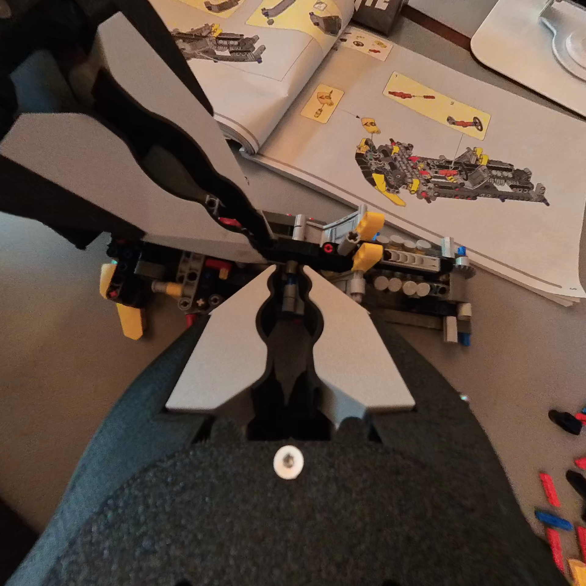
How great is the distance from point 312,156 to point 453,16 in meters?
0.26

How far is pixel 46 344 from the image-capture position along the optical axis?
147mm

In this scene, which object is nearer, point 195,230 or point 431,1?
point 195,230

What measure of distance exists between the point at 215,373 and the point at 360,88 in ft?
0.88

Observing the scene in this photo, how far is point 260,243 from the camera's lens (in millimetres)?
140

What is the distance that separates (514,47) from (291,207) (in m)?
0.31

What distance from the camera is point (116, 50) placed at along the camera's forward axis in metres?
0.08

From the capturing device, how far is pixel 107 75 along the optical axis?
8.1cm

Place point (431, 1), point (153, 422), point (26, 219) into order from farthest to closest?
point (431, 1) > point (26, 219) > point (153, 422)

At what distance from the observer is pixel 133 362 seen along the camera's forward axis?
14.8cm

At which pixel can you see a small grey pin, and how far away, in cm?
[290,298], 14.0 cm

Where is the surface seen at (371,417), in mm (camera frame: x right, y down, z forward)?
(20, 31, 62)

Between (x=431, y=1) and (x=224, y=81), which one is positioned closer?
(x=224, y=81)

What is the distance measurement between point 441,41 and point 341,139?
180mm

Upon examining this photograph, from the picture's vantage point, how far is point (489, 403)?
15.6cm

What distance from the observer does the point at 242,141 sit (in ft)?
0.60

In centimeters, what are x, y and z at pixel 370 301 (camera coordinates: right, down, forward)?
(5.2, 0.6, 16.4)

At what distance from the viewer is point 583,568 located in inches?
5.15
